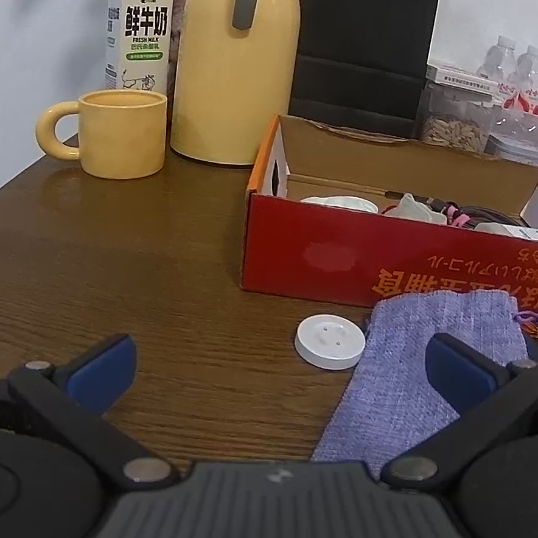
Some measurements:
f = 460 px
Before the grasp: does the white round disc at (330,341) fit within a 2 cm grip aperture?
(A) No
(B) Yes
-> (A) No
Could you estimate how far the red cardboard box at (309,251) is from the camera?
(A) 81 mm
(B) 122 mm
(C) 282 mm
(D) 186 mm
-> (C) 282 mm
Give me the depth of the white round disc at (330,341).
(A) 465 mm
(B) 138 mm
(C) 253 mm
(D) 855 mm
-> (C) 253 mm
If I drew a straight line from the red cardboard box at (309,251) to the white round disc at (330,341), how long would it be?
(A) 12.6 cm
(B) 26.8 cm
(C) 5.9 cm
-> (C) 5.9 cm
